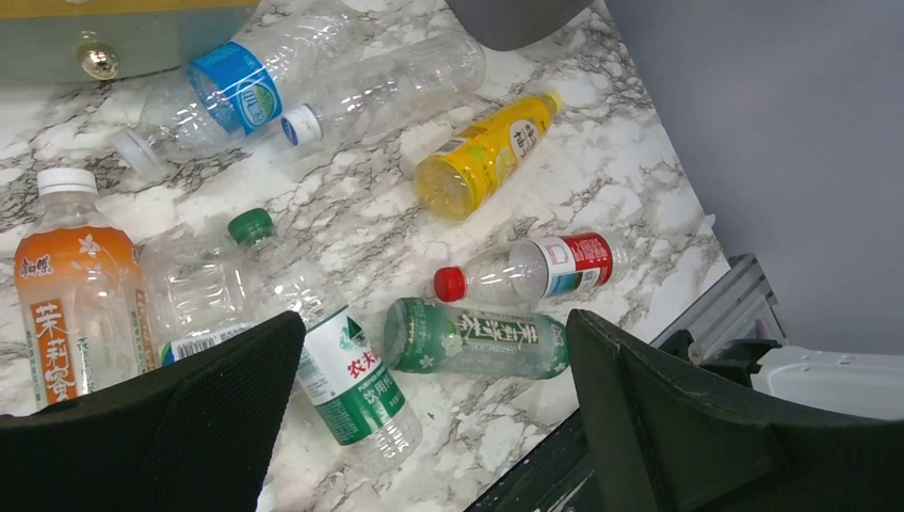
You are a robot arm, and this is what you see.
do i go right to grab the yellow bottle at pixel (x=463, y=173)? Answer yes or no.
Yes.
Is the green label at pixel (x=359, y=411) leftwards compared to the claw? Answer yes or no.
Yes.
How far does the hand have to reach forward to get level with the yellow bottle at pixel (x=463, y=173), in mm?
241 millimetres.
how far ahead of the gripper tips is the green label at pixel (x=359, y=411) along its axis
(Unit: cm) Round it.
5 centimetres.
